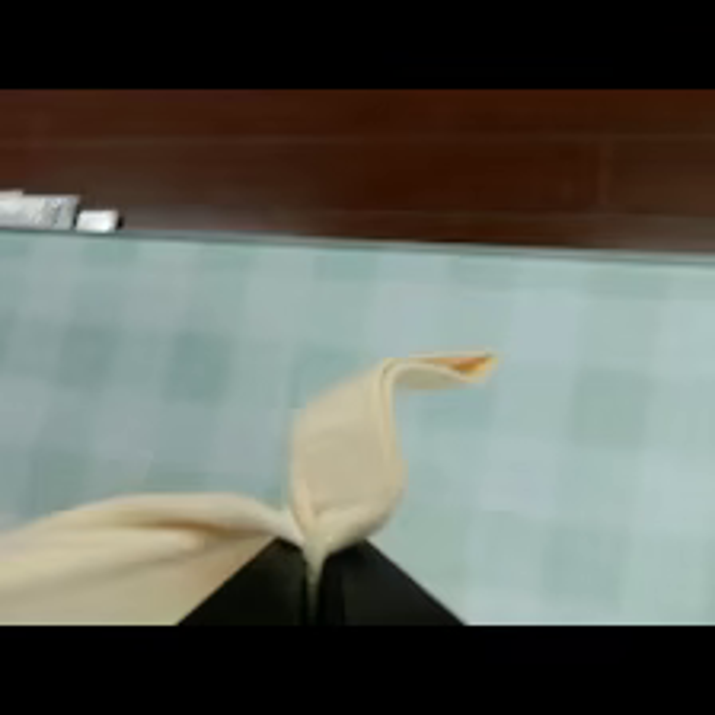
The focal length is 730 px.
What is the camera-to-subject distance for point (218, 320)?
0.446m

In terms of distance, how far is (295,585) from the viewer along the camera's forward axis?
15.0cm

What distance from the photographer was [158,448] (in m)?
0.436

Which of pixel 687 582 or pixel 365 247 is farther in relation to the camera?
pixel 365 247

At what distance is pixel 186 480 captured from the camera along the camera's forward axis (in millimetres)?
434

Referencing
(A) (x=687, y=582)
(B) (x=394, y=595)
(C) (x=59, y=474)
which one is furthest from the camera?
(C) (x=59, y=474)

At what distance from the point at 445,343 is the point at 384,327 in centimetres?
3.6

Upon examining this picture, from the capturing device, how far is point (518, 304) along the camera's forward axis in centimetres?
40.8

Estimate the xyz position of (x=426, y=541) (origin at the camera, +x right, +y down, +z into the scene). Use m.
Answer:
(0.062, 0.076, 0.392)

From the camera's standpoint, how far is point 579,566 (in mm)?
374

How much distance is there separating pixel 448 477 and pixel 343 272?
137 millimetres

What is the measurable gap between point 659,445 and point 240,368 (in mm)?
232

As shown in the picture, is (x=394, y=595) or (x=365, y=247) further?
(x=365, y=247)

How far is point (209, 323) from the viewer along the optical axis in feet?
1.468

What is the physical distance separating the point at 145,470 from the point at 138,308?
0.343ft

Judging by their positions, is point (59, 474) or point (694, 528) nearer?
point (694, 528)

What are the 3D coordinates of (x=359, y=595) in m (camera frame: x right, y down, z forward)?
(0.010, 0.039, 0.145)

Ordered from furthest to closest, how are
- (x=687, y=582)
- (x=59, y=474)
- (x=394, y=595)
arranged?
(x=59, y=474) > (x=687, y=582) > (x=394, y=595)

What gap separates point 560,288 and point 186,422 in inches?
8.94

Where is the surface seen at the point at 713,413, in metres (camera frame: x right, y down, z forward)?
(0.208, 0.007, 0.379)

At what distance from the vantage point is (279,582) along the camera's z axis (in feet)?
0.493

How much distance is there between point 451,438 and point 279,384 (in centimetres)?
10.4

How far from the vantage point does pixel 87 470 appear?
44.2cm
